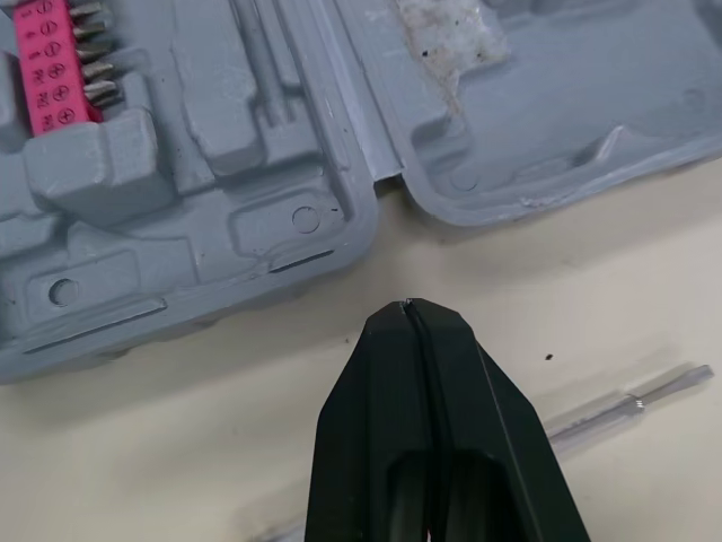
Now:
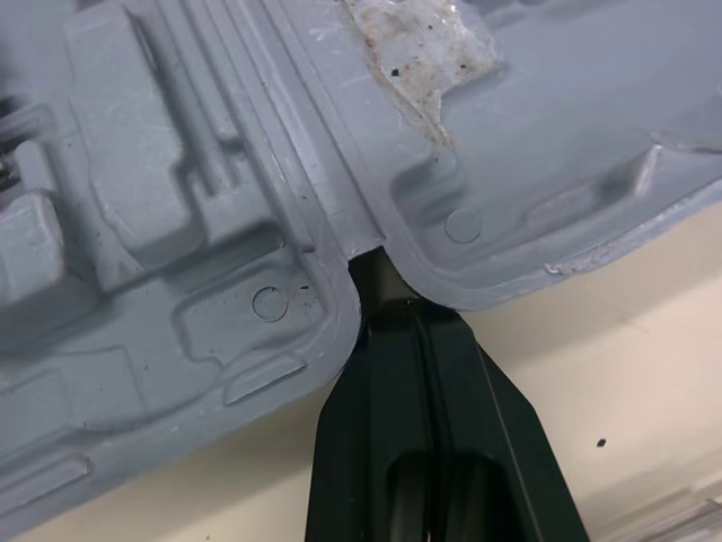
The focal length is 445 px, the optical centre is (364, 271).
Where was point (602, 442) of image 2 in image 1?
[550, 356]
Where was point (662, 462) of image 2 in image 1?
[596, 371]
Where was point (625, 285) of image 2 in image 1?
[569, 233]
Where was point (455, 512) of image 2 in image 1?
on the gripper
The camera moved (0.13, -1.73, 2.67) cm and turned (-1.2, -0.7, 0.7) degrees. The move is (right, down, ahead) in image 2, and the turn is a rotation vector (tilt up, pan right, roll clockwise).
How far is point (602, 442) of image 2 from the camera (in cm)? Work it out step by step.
Same point in image 1: (550, 356)
Lens distortion: small
Without the rotation = (550, 356) rotated by (1.2, 0.7, -0.7) degrees = (557, 344)
Disparity in y = 344 − 442 = -98 px
Pixels from centre = 344 − 271 = 73 px
Depth = (focal length × move down − pixels from centre × move ahead) / disparity = (445 × (-1.73) − 73 × 2.67) / (-98) = (-769.85 − 194.91) / (-98) = -964.76 / (-98) = 9.8 cm
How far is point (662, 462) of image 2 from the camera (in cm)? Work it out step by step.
Same point in image 1: (596, 371)
Lens distortion: small
Without the rotation = (596, 371) rotated by (1.2, 0.7, -0.7) degrees = (603, 359)
Disparity in y = 359 − 462 = -103 px
Pixels from centre = 359 − 271 = 88 px
Depth = (focal length × move down − pixels from centre × move ahead) / disparity = (445 × (-1.73) − 88 × 2.67) / (-103) = (-769.85 − 234.96) / (-103) = -1004.81 / (-103) = 9.8 cm
